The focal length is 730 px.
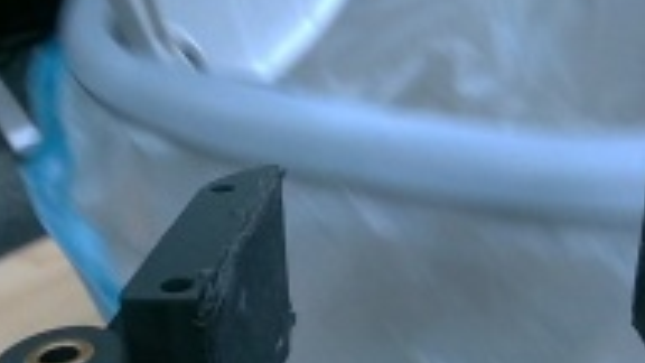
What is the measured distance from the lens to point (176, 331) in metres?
0.073

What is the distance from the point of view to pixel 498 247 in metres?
0.134

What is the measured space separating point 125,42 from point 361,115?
0.213ft

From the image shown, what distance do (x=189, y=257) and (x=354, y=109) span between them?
69mm

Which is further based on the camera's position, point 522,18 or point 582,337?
point 522,18

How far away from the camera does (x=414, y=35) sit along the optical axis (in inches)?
11.30

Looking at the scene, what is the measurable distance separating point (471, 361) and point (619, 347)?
0.031 m

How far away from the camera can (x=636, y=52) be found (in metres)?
0.245

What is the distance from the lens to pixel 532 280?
135mm

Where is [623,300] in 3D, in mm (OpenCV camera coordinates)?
(58, 23, 133)

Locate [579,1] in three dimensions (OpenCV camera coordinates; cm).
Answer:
(9.4, -6.5, 26.1)

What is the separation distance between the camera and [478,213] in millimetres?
132

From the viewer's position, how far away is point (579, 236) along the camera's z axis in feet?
0.422

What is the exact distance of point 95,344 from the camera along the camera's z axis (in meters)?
0.072

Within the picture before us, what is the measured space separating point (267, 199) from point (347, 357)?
7.8 centimetres

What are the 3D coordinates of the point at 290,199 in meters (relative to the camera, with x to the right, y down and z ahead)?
(-0.006, 0.004, 0.145)

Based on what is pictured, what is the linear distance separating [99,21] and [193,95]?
4.2 cm

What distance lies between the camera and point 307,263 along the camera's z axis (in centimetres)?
15.1

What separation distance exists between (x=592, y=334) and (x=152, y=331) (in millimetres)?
97
